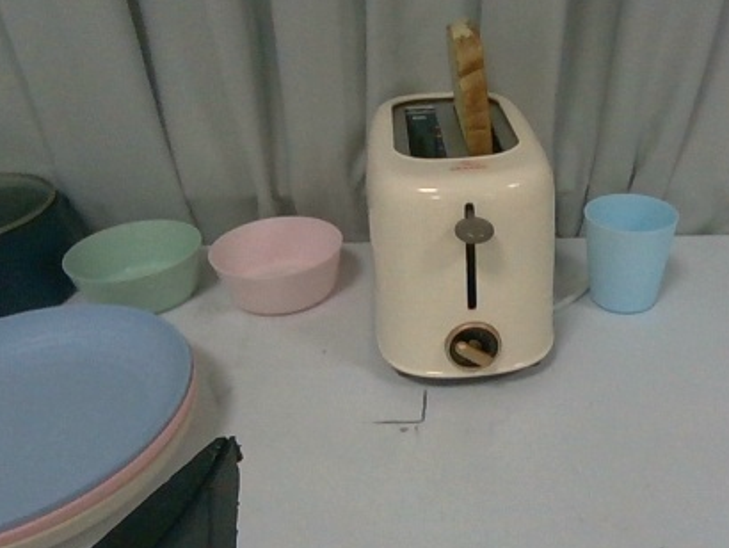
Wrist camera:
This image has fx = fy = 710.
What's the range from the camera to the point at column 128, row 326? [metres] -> 0.563
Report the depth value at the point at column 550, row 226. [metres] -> 0.470
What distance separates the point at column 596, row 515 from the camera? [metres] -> 0.398
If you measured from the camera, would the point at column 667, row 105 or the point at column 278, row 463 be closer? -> point at column 278, row 463
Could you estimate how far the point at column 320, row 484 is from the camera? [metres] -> 0.440
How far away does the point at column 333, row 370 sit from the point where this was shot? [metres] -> 0.544
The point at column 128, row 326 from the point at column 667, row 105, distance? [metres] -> 0.484
